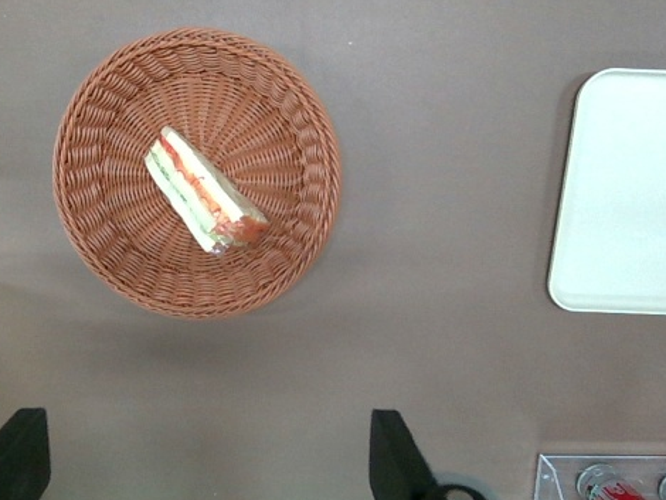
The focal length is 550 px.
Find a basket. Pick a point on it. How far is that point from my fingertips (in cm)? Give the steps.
Where the fingertips would meet: pixel (213, 418), depth ≈ 16.3 cm
Basket: pixel (230, 94), depth ≈ 57.8 cm
Forward = object depth - fingertip depth = 57.8 - 16.3 = 41.5 cm
Right of the fingertips ≈ -1.4 cm
Down from the fingertips ≈ -20.9 cm
Total distance = √(forward² + right² + down²) = √(41.5² + (-1.4)² + (-20.9)²) = 46.5 cm
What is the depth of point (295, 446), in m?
0.676
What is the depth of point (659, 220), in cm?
60.1
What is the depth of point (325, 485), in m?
0.686
